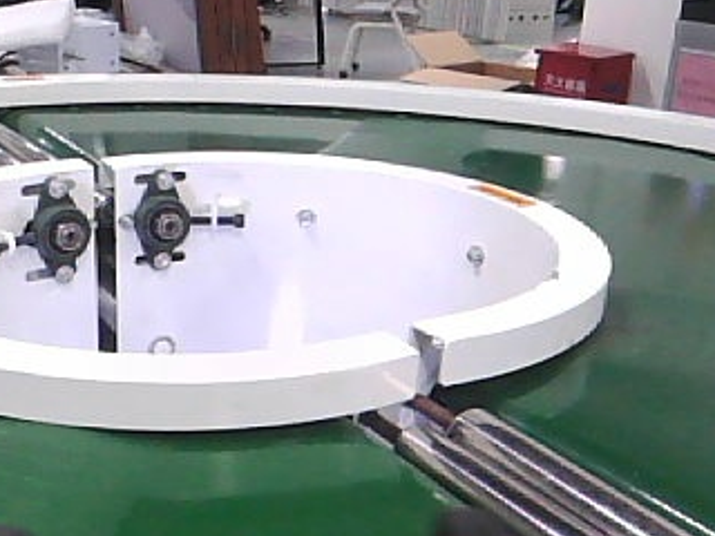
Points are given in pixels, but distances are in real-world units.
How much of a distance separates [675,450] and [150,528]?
0.323 m

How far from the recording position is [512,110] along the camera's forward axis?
5.433ft

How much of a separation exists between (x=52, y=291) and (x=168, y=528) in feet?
1.966

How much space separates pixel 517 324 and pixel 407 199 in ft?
1.344

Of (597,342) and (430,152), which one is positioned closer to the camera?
(597,342)

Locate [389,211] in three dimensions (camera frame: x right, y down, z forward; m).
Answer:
(0.033, -0.058, 1.153)

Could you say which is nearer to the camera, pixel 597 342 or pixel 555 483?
pixel 555 483

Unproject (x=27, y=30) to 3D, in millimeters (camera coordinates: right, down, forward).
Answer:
(-589, -429, 1959)

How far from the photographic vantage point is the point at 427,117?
1691mm

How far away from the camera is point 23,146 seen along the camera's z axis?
137.0 cm

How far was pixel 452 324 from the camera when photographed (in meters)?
0.740

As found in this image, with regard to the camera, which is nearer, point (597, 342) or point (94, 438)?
point (94, 438)

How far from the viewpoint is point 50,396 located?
62.9 centimetres

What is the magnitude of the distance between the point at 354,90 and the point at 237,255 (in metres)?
0.623

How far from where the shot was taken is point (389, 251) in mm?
1154

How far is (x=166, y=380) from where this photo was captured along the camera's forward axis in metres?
0.631

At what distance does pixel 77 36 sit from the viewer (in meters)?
2.043

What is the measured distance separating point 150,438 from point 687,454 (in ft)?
1.038

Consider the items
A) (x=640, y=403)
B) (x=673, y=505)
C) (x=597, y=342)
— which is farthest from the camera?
(x=597, y=342)

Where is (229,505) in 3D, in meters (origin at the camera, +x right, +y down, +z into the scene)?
(-0.067, 0.126, 0.574)

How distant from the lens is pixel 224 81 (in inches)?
67.27

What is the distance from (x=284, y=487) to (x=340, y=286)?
59.0cm

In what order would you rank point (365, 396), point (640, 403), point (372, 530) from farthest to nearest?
point (640, 403) > point (365, 396) > point (372, 530)
